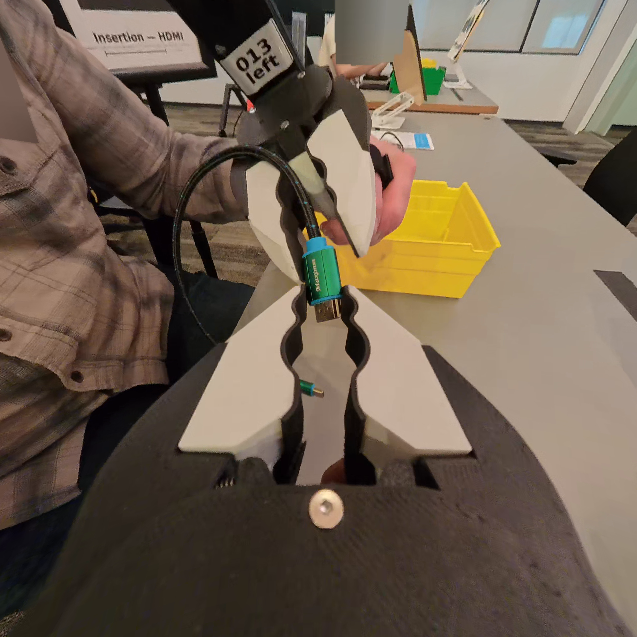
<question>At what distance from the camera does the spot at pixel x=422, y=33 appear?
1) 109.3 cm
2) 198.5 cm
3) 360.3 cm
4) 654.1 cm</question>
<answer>3</answer>
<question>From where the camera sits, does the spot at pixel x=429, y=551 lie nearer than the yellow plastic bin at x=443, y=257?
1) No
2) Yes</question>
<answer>2</answer>
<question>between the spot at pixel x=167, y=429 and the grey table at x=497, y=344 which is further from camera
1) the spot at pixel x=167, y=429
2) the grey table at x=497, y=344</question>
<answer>2</answer>
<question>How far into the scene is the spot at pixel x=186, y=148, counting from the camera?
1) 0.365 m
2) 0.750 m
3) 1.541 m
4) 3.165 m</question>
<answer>1</answer>
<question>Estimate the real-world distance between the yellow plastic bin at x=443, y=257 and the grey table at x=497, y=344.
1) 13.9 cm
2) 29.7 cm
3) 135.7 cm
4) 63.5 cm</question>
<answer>1</answer>
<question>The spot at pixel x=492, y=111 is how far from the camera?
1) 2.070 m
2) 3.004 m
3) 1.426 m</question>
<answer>3</answer>
